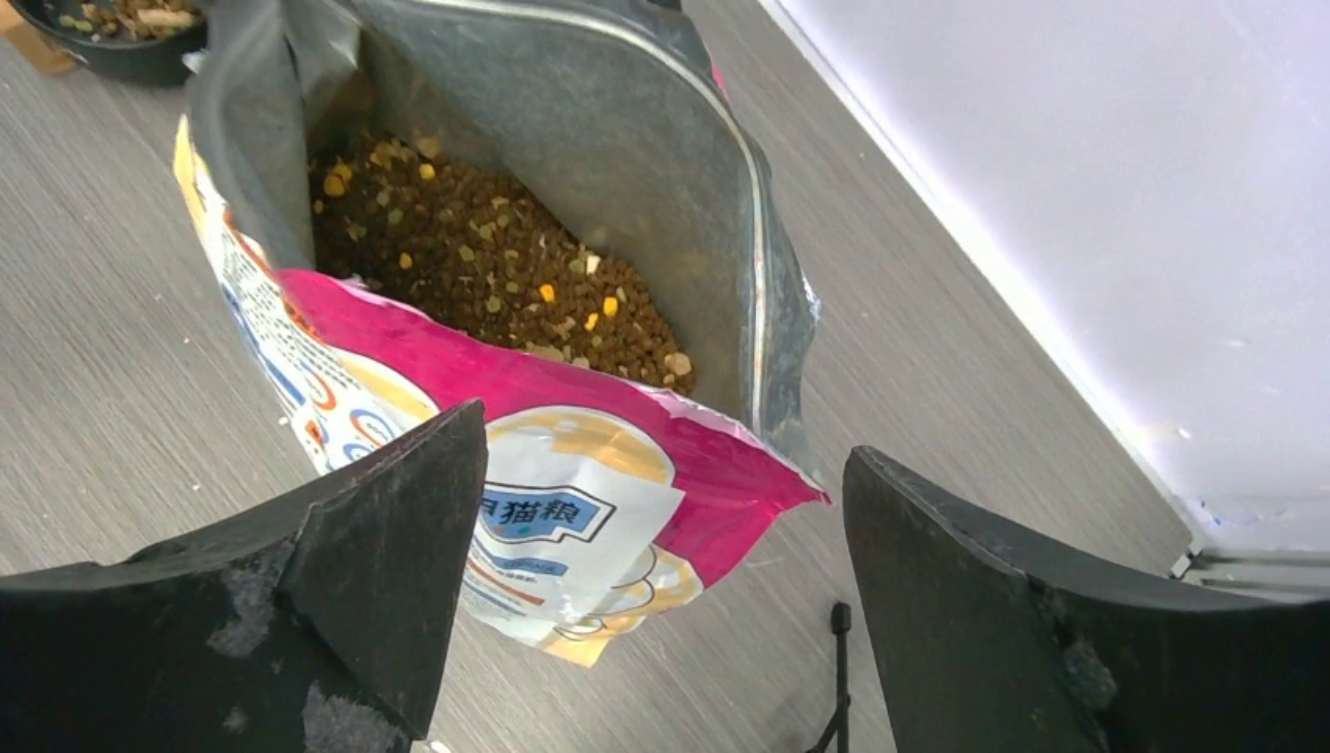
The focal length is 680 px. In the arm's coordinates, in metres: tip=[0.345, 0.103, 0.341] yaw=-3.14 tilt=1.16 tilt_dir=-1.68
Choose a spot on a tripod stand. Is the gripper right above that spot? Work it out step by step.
Tripod stand: at (843, 650)
Spot straight below the gripper: (619, 477)
Error right in the picture ≈ 0.209 m
Error up in the picture ≈ -0.082 m
Picture right, in the arm's axes = (cos(yaw), sin(yaw)) = (cos(-3.14), sin(-3.14)) = (-1.000, -0.002)
Picture up, in the arm's axes = (-sin(yaw), cos(yaw)) = (0.002, -1.000)
Move = error right * picture right + error up * picture up = 0.209 * (-1.000, -0.002) + (-0.082) * (0.002, -1.000) = (-0.209, 0.082) m
Target = tip + move = (0.345, 0.103) + (-0.209, 0.082) = (0.136, 0.185) m
Length of the move = sqrt((-0.209)^2 + 0.082^2) = 0.225 m
Lined up (within 0.02 m)? 0.225 >= 0.02, so no
